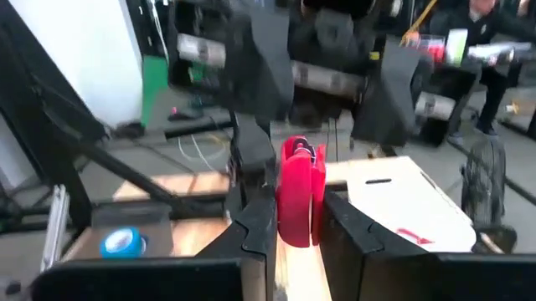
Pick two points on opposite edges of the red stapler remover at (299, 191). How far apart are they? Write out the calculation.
Actual span ≈ 1.5 cm
Opposite edges: (277, 189), (323, 194)
Apparent span = sqrt((323 - 277)^2 + (194 - 189)^2) = 46 px
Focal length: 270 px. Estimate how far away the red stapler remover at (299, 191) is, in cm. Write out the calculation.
Distance = focal length * actual span / apparent span = 270 * 1.5 / 46 = 8.8 cm
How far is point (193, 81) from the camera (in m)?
0.178
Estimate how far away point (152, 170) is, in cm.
242.3
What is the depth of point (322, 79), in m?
0.166
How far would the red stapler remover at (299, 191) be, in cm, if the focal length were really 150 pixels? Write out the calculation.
Distance = focal length * actual span / apparent span = 150 * 1.5 / 46 = 4.9 cm
